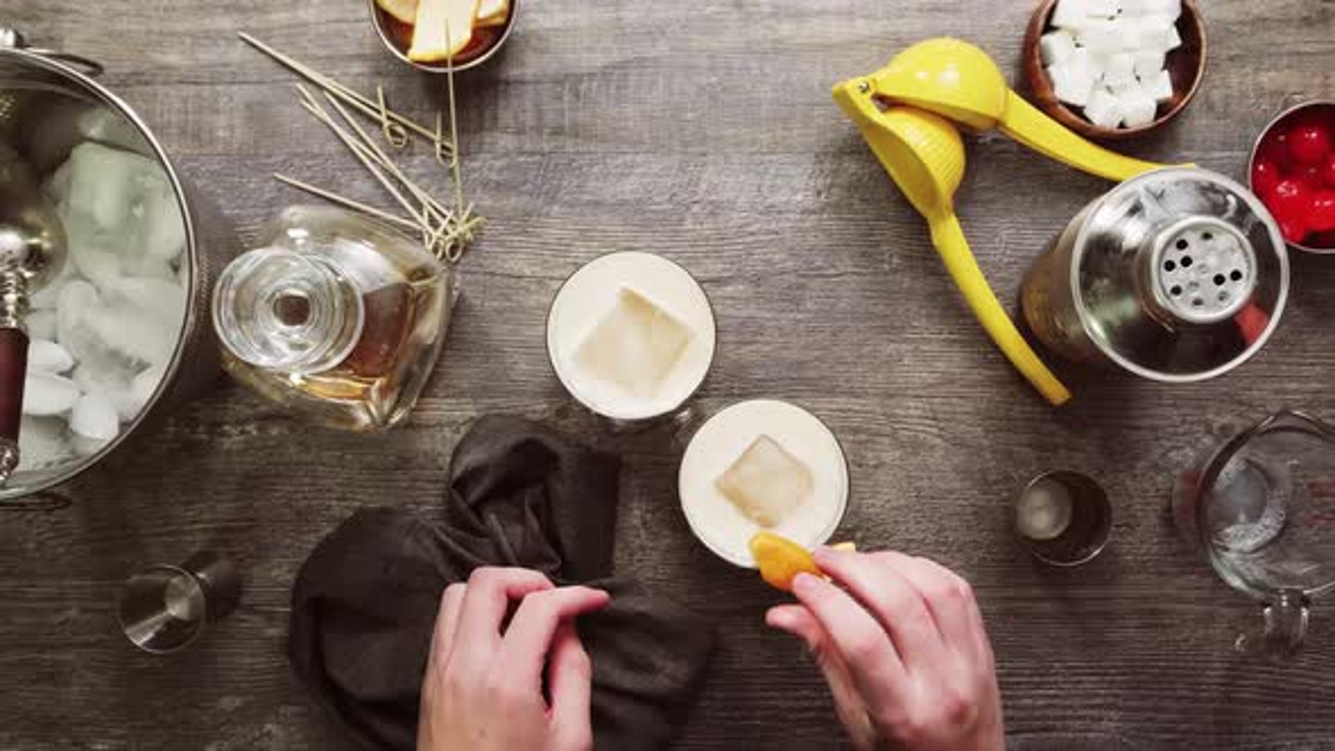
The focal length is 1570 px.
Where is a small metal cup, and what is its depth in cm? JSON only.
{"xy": [177, 602], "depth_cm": 80.7}
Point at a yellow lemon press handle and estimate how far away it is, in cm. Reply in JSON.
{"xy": [992, 308], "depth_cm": 78.9}
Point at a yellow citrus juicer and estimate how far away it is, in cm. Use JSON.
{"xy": [933, 197], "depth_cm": 78.6}
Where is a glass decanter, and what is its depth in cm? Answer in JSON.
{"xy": [333, 317], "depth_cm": 69.4}
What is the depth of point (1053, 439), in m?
0.808
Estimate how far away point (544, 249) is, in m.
0.808
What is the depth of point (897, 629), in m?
0.673
